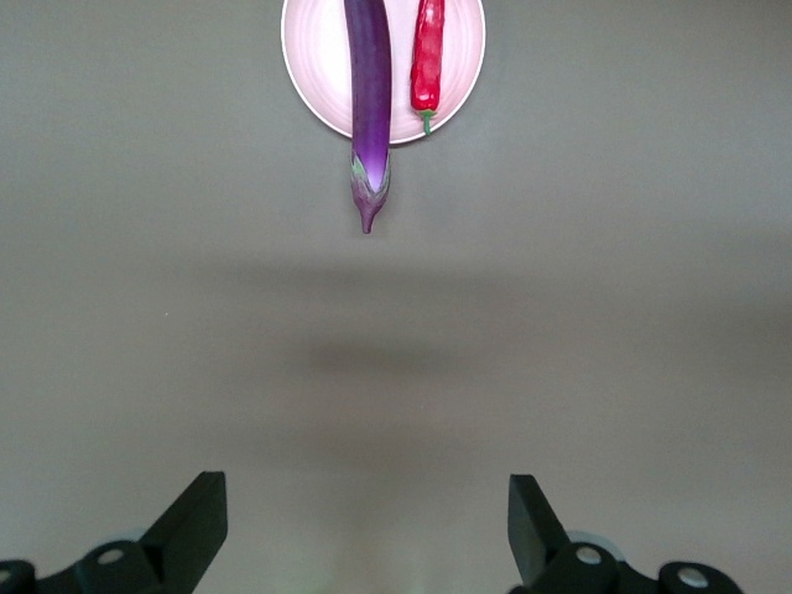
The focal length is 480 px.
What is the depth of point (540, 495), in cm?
13.5
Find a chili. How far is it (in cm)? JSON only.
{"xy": [427, 48], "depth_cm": 45.6}
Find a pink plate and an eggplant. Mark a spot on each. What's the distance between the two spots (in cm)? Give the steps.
Pink plate: at (314, 40), depth ≈ 47.7 cm
Eggplant: at (366, 30), depth ≈ 44.3 cm
Difference across the image ≈ 5.5 cm
Depth difference = 47.7 - 44.3 = 3.4 cm
Straight-line distance = √(difference across the image² + depth difference²) = √(5.5² + 3.4²) = 6.5 cm
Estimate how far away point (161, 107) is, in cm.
49.3
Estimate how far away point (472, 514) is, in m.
0.621
